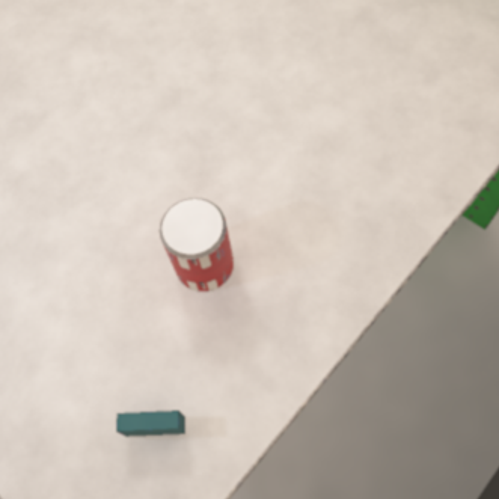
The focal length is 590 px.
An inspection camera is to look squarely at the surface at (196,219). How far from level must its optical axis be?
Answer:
90°
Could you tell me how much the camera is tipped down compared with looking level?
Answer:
66°
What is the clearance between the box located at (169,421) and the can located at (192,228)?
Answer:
144 mm
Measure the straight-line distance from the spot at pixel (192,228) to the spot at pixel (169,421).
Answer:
202 mm
